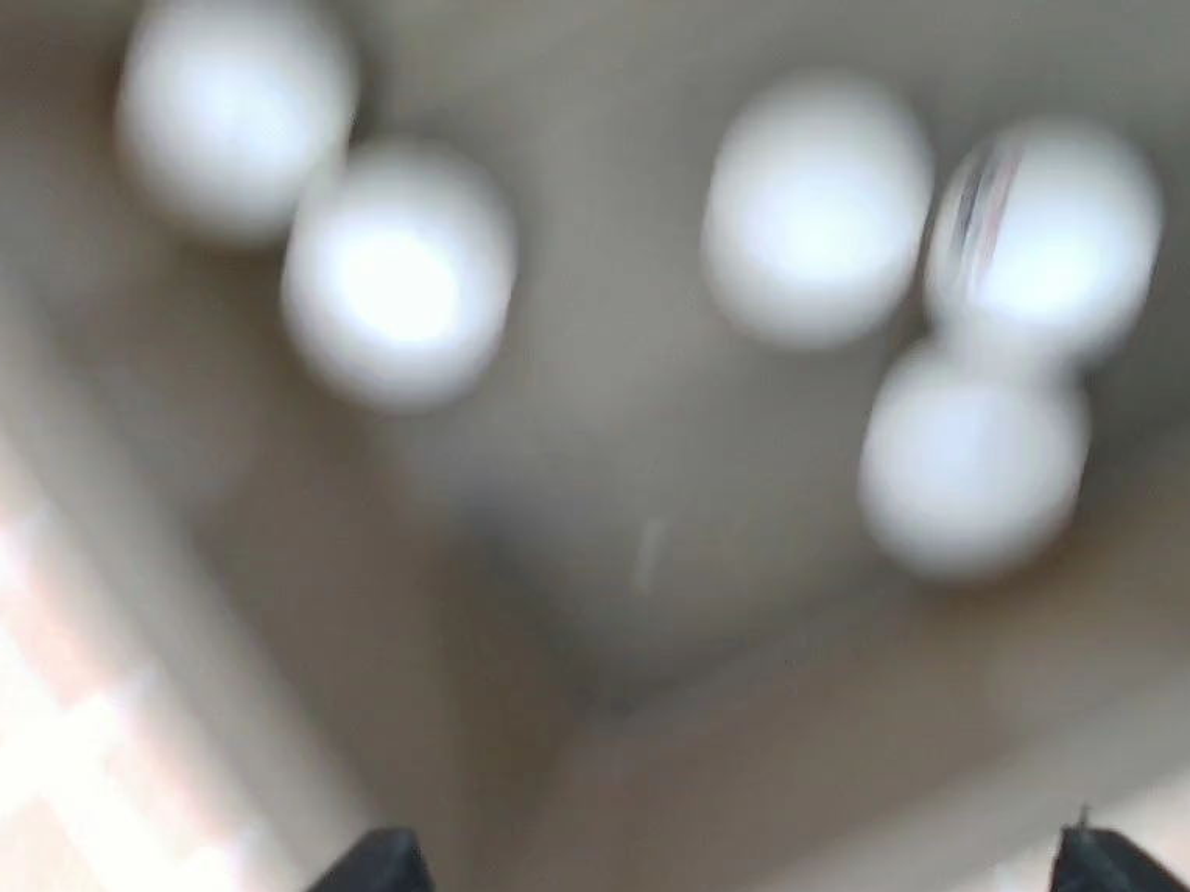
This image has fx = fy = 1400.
Looking at the ball at (818, 200), how wide is it? Tell me briefly.
Answer: The breadth of the ball at (818, 200) is about 3.9 cm.
What distance is the ball at (818, 200) from the camera at? Use a full sentence.
Answer: The distance between the camera and the ball at (818, 200) comes out to 23.9 cm.
How far does the ball at (818, 200) extend at its longest? Use a full sentence.
Answer: In the real world, the longest dimension of the ball at (818, 200) is about 5.4 cm.
